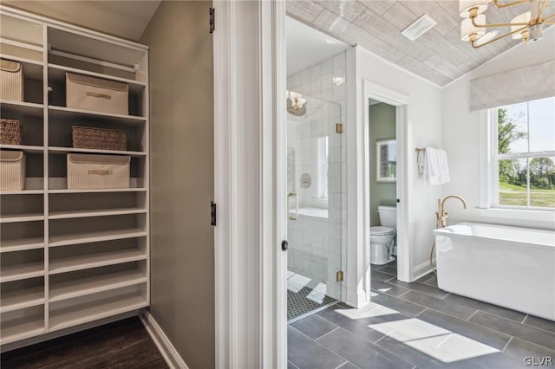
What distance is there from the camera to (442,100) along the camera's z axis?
3.71m

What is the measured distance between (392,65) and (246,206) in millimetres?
2678

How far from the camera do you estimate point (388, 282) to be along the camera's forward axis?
3.15 meters

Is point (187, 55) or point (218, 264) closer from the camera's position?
point (218, 264)

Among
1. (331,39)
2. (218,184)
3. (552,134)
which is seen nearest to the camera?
(218,184)

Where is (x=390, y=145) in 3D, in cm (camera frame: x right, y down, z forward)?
(168, -57, 411)

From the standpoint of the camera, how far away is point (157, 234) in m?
1.98

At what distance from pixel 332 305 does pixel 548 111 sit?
3137 mm

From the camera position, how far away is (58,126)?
2133 millimetres

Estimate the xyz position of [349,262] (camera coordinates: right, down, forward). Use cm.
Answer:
(68, 75, 263)

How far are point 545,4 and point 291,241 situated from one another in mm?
2420

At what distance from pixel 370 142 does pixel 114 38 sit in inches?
142

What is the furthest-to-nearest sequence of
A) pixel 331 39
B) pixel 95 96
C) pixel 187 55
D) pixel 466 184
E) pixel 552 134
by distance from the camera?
pixel 466 184, pixel 552 134, pixel 331 39, pixel 95 96, pixel 187 55

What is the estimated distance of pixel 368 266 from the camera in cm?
267

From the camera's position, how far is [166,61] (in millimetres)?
1813

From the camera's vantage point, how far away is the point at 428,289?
2.97 metres

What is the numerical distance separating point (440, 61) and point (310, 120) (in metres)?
1.75

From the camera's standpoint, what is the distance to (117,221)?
2.36 meters

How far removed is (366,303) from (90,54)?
3.19 meters

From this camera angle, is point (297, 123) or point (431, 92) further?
point (431, 92)

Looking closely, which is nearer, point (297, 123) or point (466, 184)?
point (297, 123)

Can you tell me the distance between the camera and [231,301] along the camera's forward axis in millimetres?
1070

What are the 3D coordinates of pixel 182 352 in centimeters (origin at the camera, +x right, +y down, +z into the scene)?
(-54, 96, 158)
